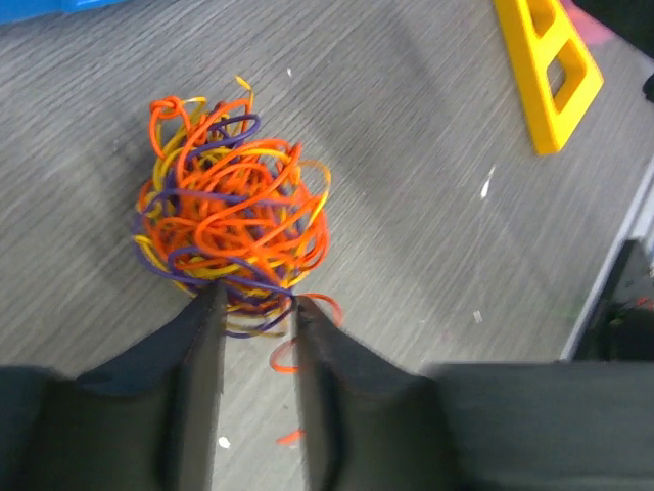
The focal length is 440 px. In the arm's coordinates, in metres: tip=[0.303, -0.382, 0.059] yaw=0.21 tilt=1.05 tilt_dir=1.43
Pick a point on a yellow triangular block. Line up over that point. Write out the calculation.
Yellow triangular block: pixel (541, 36)
Spot straight below the gripper: (256, 301)
Error right in the picture: about 0.246 m
Error up in the picture: about 0.180 m
Picture right, in the arm's axes = (cos(yaw), sin(yaw)) = (cos(0.21), sin(0.21)) = (0.978, 0.208)
Picture up, in the arm's axes = (-sin(yaw), cos(yaw)) = (-0.208, 0.978)
Move = error right * picture right + error up * picture up = 0.246 * (0.978, 0.208) + 0.180 * (-0.208, 0.978) = (0.203, 0.227) m
Goal = tip + move = (0.303, -0.382) + (0.203, 0.227) = (0.506, -0.155) m
Distance to move = sqrt(0.203^2 + 0.227^2) = 0.305 m
Lined up to begin with (within 0.02 m)? 0.305 >= 0.02, so no
